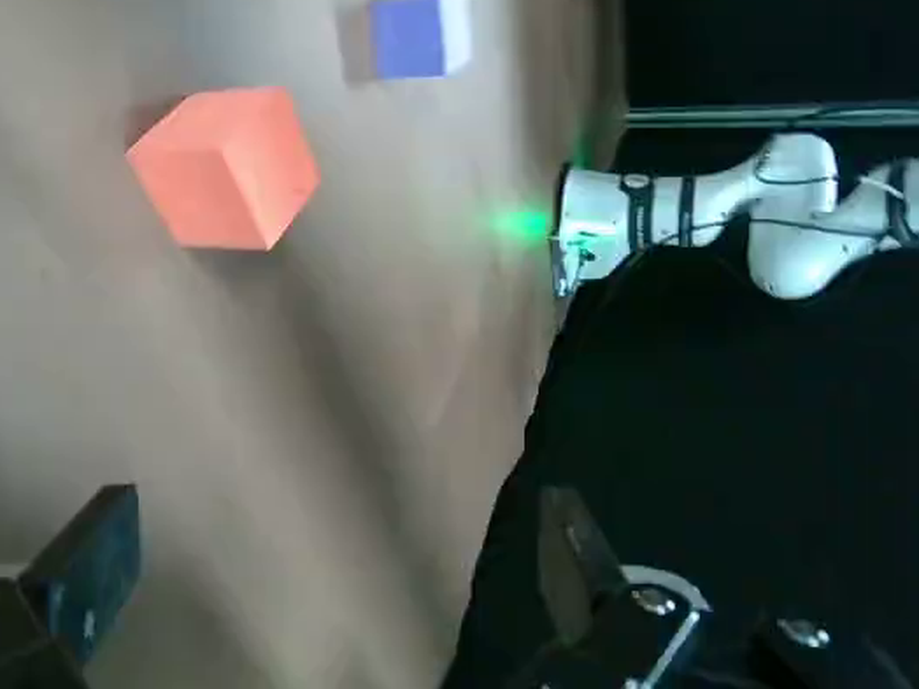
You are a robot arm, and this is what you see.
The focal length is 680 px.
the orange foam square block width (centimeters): 8.6
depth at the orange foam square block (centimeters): 31.5
